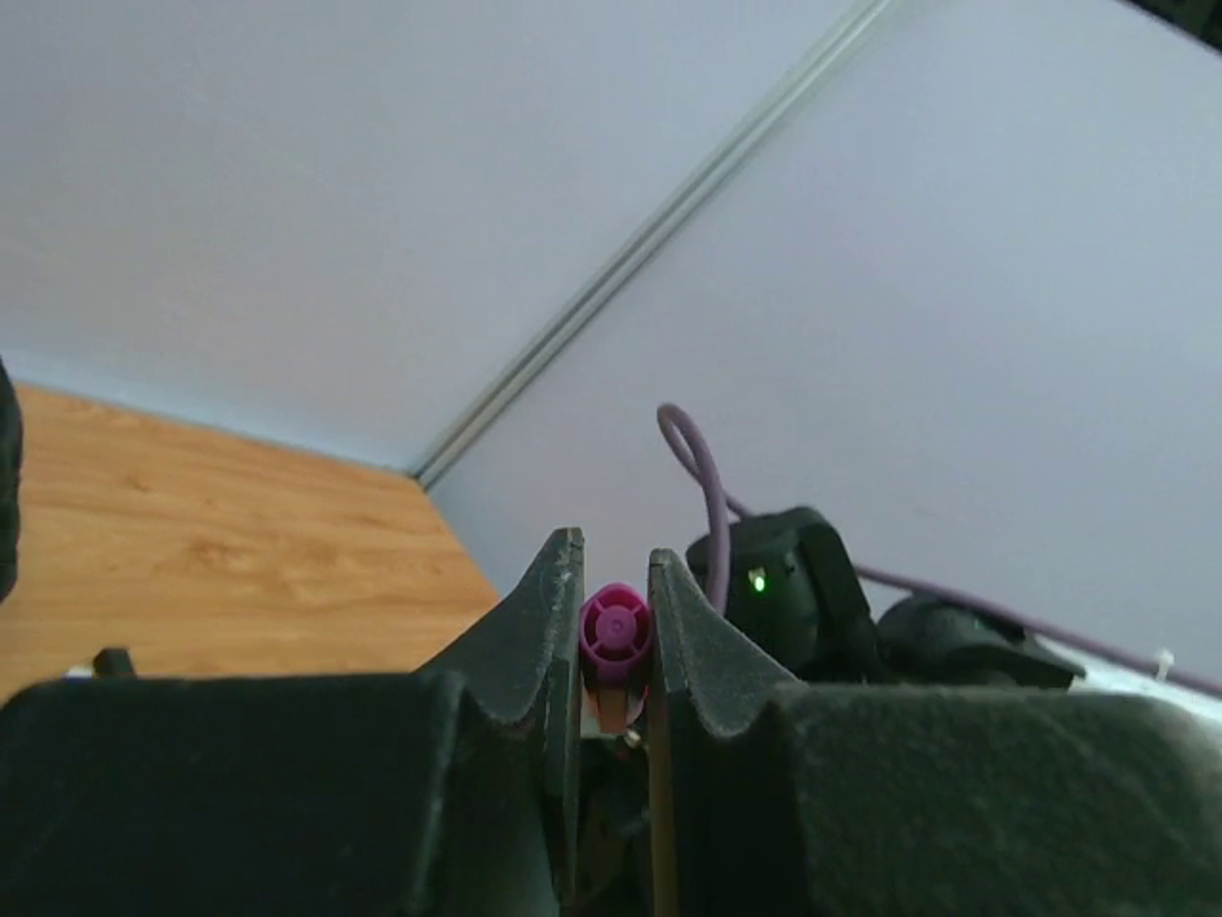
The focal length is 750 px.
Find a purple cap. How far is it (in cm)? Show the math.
Location: (617, 619)
Edge pixels: (615, 583), (615, 686)
Apparent span = 686 − 583 = 103 px
Real span ≈ 1.5 cm
Depth = focal length × real span / apparent span = 750 × 1.5 / 103 = 10.9 cm
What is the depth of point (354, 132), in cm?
57.5
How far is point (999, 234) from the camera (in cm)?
78.1
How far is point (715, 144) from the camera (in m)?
0.89
